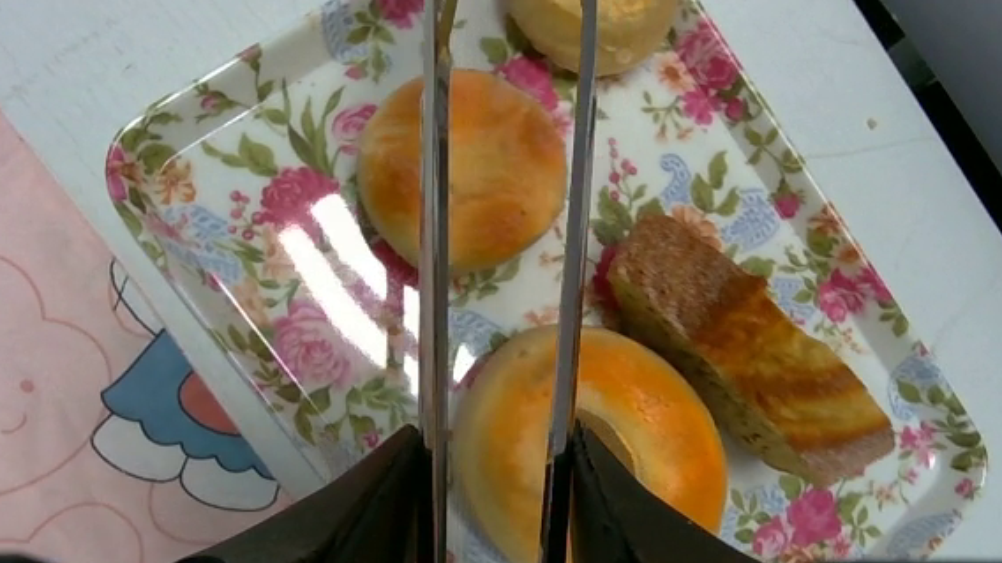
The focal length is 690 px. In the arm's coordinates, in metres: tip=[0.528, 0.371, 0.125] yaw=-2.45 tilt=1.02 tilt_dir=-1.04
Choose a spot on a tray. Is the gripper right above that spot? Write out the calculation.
Tray: pixel (228, 161)
Going straight down, the gripper lands at: (434, 443)
Gap right in the image ≈ -0.072 m
Gap up in the image ≈ 0.092 m
Image right, in the arm's axes = (cos(yaw), sin(yaw)) = (cos(-2.45), sin(-2.45)) = (-0.770, -0.638)
Image up, in the arm's axes = (-sin(yaw), cos(yaw)) = (0.638, -0.770)
Move = gap right × image right + gap up × image up = -0.072 × (-0.770, -0.638) + 0.092 × (0.638, -0.770) = (0.114, -0.025) m
Goal = tip + move = (0.528, 0.371) + (0.114, -0.025) = (0.642, 0.346) m
Length of the move = √(0.114² + (-0.025)²) = 0.117 m
Lined up (within 0.02 m)? 0.117 ≥ 0.02, so no
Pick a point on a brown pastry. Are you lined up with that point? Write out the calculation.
Brown pastry: pixel (773, 383)
Going straight down, the gripper lands at: (434, 443)
Gap right in the image ≈ 0.088 m
Gap up in the image ≈ 0.018 m
Image right, in the arm's axes = (cos(yaw), sin(yaw)) = (cos(-2.45), sin(-2.45)) = (-0.770, -0.638)
Image up, in the arm's axes = (-sin(yaw), cos(yaw)) = (0.638, -0.770)
Move = gap right × image right + gap up × image up = 0.088 × (-0.770, -0.638) + 0.018 × (0.638, -0.770) = (-0.056, -0.070) m
Goal = tip + move = (0.528, 0.371) + (-0.056, -0.070) = (0.472, 0.301) m
Length of the move = √((-0.056)² + (-0.070)²) = 0.090 m
Lined up (within 0.02 m)? 0.090 ≥ 0.02, so no
